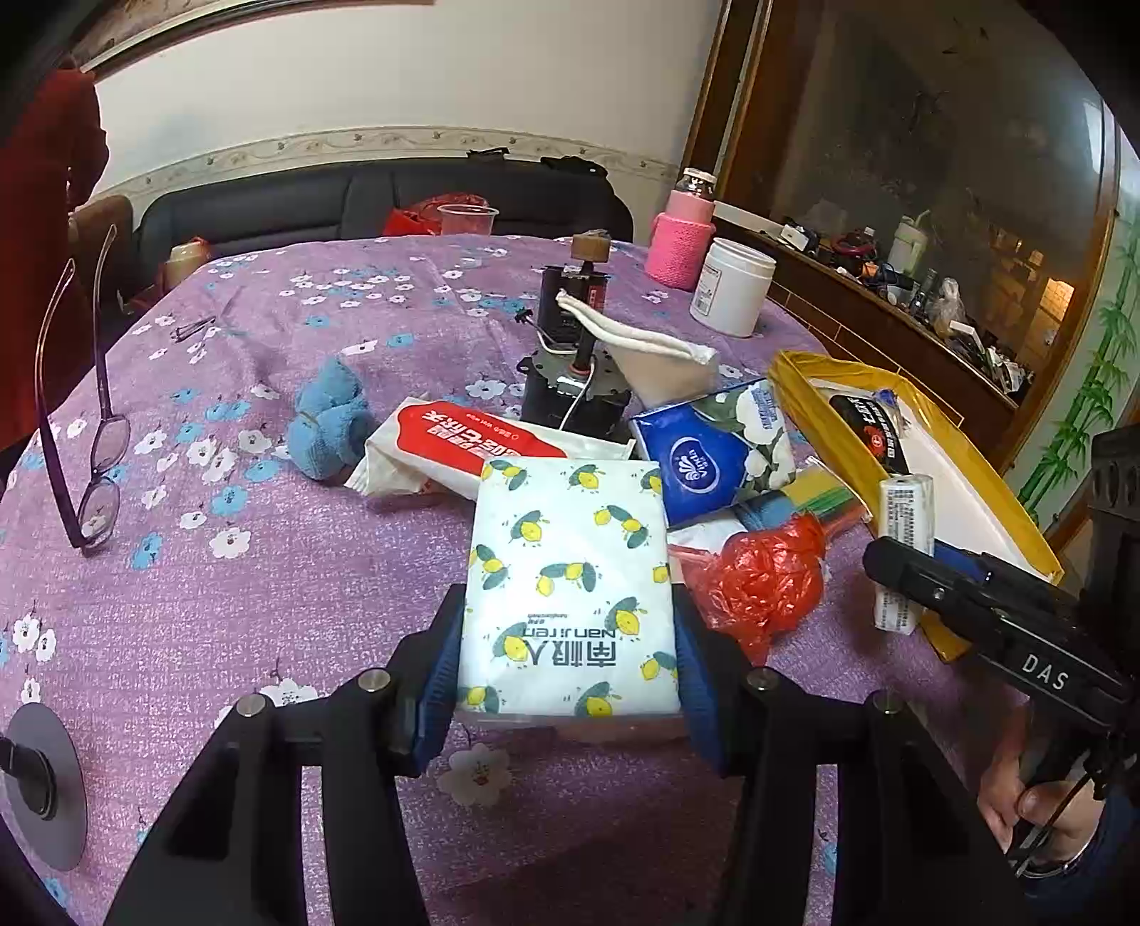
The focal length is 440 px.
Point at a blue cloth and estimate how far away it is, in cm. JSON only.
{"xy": [326, 439], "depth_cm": 18.7}
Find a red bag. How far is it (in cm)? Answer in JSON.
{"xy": [417, 220], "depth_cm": 102.8}
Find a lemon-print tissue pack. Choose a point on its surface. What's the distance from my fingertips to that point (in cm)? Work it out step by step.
Where the fingertips would meet: pixel (567, 593), depth ≈ 13.1 cm
Lemon-print tissue pack: pixel (568, 618), depth ≈ 9.7 cm
Ahead = object depth − fingertip depth = 9.7 − 13.1 = -3.4 cm
Right of the fingertips ≈ 0.0 cm
Down from the fingertips ≈ -0.3 cm
Distance = √(ahead² + right² + down²) = √((-3.4)² + 0.0² + (-0.3)²) = 3.4 cm
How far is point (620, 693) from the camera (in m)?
0.090
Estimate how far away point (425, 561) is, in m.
0.182
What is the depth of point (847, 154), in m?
0.914
